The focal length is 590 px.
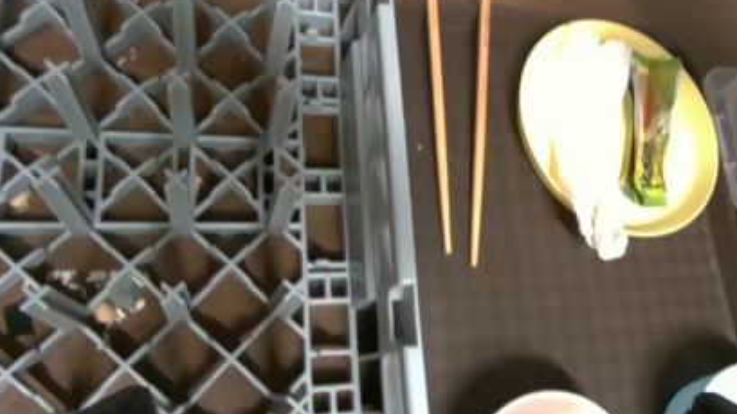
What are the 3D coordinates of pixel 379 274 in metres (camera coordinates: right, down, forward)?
(0.007, 0.036, 0.315)

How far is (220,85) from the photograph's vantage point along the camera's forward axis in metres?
0.379

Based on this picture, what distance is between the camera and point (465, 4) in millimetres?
464

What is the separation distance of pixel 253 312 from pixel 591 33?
348mm

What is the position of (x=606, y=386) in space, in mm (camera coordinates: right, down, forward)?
(168, 127, 397)

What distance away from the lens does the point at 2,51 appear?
35.6 cm

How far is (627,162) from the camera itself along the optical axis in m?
0.445

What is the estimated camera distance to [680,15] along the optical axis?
0.528 m

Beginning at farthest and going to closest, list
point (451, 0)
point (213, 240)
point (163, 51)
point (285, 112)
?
point (451, 0)
point (163, 51)
point (213, 240)
point (285, 112)

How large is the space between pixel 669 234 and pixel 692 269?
0.033 meters

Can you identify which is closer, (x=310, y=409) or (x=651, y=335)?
(x=310, y=409)

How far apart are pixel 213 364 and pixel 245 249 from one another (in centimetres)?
6.8

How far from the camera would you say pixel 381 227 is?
31.4 centimetres

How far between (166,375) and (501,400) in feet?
0.675

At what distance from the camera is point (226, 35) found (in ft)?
1.281

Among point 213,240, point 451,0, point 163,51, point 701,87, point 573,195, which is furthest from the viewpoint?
point 701,87

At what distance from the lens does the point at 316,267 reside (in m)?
0.361

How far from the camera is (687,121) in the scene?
0.474 meters

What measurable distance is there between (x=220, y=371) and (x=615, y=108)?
0.343 meters

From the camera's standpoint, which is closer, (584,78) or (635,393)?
(635,393)

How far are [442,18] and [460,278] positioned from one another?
0.204 meters

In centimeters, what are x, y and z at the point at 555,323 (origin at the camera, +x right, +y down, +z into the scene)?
(13.2, 8.2, 40.2)

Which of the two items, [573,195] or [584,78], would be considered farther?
[584,78]
